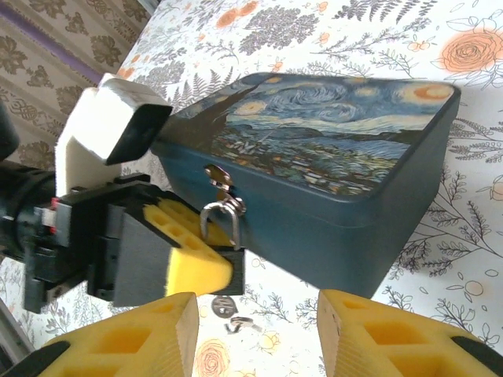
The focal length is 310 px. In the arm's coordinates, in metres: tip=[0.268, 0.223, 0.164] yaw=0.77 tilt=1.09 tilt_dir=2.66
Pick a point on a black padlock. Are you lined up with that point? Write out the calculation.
Black padlock: at (242, 263)
Going straight down, the gripper lands at: (372, 342)
Gap right in the picture ≈ -0.048 m
Gap up in the picture ≈ 0.040 m
Picture right, in the arm's axes = (cos(yaw), sin(yaw)) = (cos(0.77), sin(0.77)) = (0.718, 0.696)
Picture up, in the arm's axes = (-sin(yaw), cos(yaw)) = (-0.696, 0.718)
Move = gap right × picture right + gap up × picture up = -0.048 × (0.718, 0.696) + 0.040 × (-0.696, 0.718) = (-0.062, -0.005) m
Goal = tip + move = (0.268, 0.223) + (-0.062, -0.005) = (0.206, 0.218) m
Distance to move = √((-0.062)² + (-0.005)²) = 0.062 m
Lined up (within 0.02 m)? 0.062 ≥ 0.02, so no
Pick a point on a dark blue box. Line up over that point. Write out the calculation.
Dark blue box: at (338, 212)
Going straight down, the gripper lands at: (372, 342)
Gap right in the picture ≈ 0.022 m (as if seen from straight overhead; perspective puts the point's pixel left of the landing spot)
Gap up in the picture ≈ 0.037 m
Picture right, in the arm's axes = (cos(yaw), sin(yaw)) = (cos(0.77), sin(0.77)) = (0.718, 0.696)
Picture up, in the arm's axes = (-sin(yaw), cos(yaw)) = (-0.696, 0.718)
Move = gap right × picture right + gap up × picture up = 0.022 × (0.718, 0.696) + 0.037 × (-0.696, 0.718) = (-0.010, 0.042) m
Goal = tip + move = (0.268, 0.223) + (-0.010, 0.042) = (0.258, 0.265) m
Distance to move = √((-0.010)² + 0.042²) = 0.043 m
Lined up already (within 0.02 m)? 0.043 ≥ 0.02, so no
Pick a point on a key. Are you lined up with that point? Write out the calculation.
Key: at (223, 305)
Going straight down, the gripper lands at: (372, 342)
Gap right in the picture ≈ -0.121 m
Gap up in the picture ≈ 0.037 m
Picture right, in the arm's axes = (cos(yaw), sin(yaw)) = (cos(0.77), sin(0.77)) = (0.718, 0.696)
Picture up, in the arm's axes = (-sin(yaw), cos(yaw)) = (-0.696, 0.718)
Move = gap right × picture right + gap up × picture up = -0.121 × (0.718, 0.696) + 0.037 × (-0.696, 0.718) = (-0.113, -0.058) m
Goal = tip + move = (0.268, 0.223) + (-0.113, -0.058) = (0.155, 0.165) m
Distance to move = √((-0.113)² + (-0.058)²) = 0.127 m
Lined up (within 0.02 m)? 0.127 ≥ 0.02, so no
